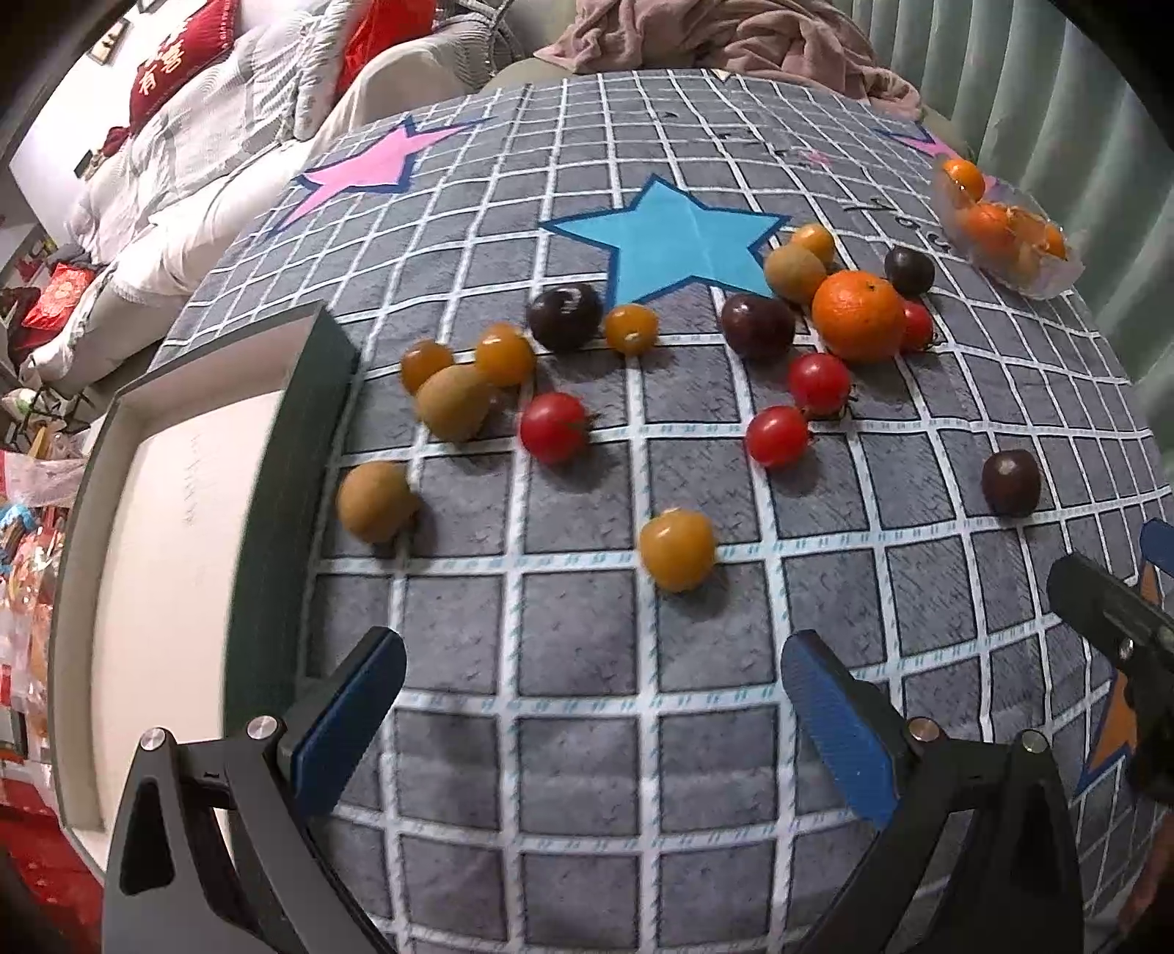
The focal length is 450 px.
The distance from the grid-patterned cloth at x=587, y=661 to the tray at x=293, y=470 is 0.12 m.
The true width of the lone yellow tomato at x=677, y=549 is 0.02 m.
